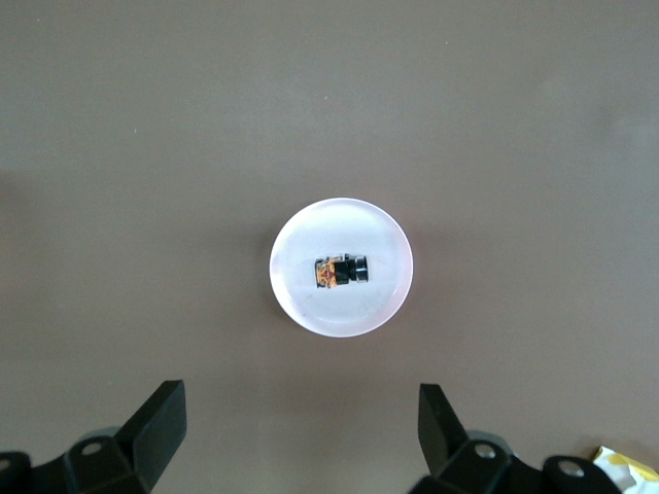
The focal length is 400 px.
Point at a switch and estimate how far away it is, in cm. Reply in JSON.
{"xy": [341, 272], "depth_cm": 50.1}
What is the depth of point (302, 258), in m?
0.52
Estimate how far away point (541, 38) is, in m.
0.48
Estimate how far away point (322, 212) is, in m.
0.51
